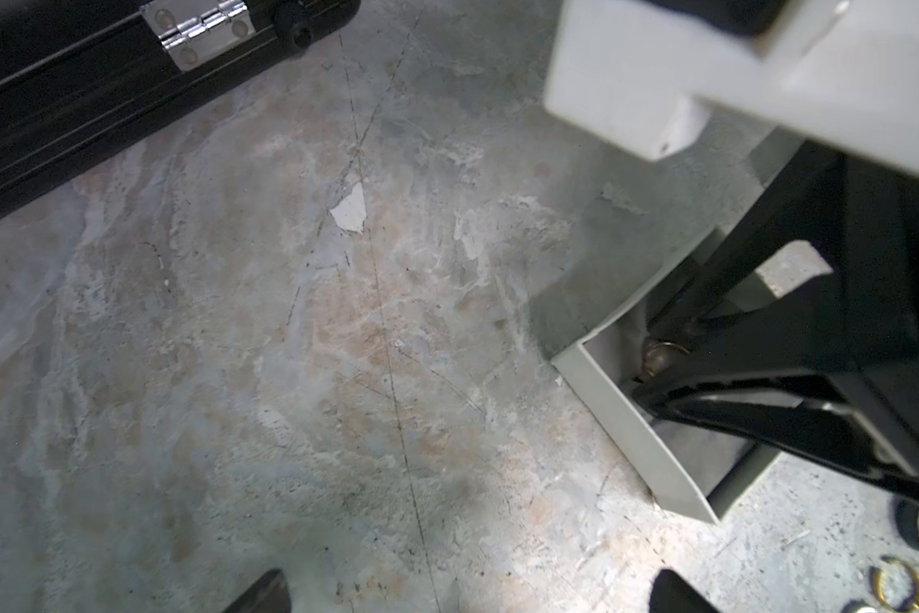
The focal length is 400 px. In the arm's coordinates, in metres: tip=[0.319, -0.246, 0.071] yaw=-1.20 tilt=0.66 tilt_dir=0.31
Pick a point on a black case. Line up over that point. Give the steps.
Black case: pixel (45, 77)
Where the gripper would land: (462, 525)
Gap right in the image ≈ -0.140 m
Gap up in the image ≈ 0.142 m
Image right, in the arm's axes = (cos(yaw), sin(yaw)) = (cos(-1.20), sin(-1.20)) = (0.362, -0.932)
Image up, in the arm's axes = (-sin(yaw), cos(yaw)) = (0.932, 0.362)
Move = gap right × image right + gap up × image up = -0.140 × (0.362, -0.932) + 0.142 × (0.932, 0.362) = (0.082, 0.182) m
Target = tip + move = (0.319, -0.246) + (0.082, 0.182) = (0.401, -0.064) m
Distance to move = √(0.082² + 0.182²) = 0.200 m
Lined up before moving (within 0.02 m)? 0.200 ≥ 0.02, so no
